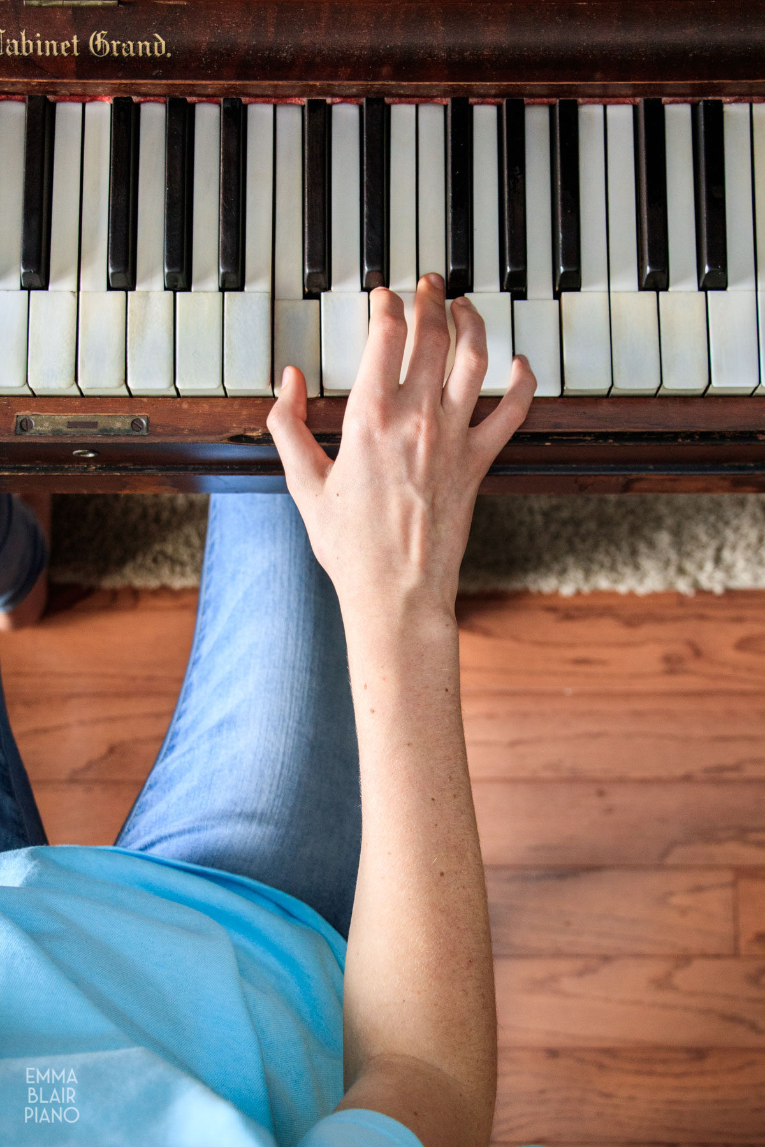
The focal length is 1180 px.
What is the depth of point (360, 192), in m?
0.583
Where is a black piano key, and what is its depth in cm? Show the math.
Position in the image: (317, 196)
Opposite edges: (314, 297), (317, 100)
Apparent size = √((317 - 314)² + (297 - 100)²) = 197 px
True size ≈ 9.7 cm
Depth = focal length · true size / apparent size = 1180 · 9.7 / 197 = 58.1 cm
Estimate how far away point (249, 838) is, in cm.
65.3
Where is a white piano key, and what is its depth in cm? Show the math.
Position in the image: (681, 269)
Opposite edges: (677, 103), (684, 392)
Apparent size = √((684 - 677)² + (392 - 103)²) = 289 px
True size ≈ 14.3 cm
Depth = focal length · true size / apparent size = 1180 · 14.3 / 289 = 58.4 cm
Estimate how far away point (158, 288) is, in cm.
57.8
